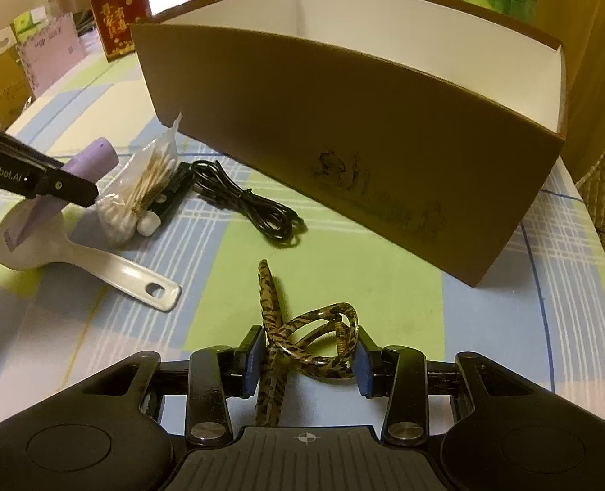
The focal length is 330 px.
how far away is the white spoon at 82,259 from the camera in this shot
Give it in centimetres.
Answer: Close to 19.8 centimetres.
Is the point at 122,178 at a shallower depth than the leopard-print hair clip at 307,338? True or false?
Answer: False.
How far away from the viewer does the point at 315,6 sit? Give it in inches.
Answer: Approximately 14.1 inches.
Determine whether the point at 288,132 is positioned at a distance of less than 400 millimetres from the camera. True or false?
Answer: True.
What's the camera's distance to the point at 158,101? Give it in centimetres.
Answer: It's about 28.9 centimetres away.
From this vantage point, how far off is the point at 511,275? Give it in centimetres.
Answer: The point at 511,275 sits about 19.5 centimetres away.
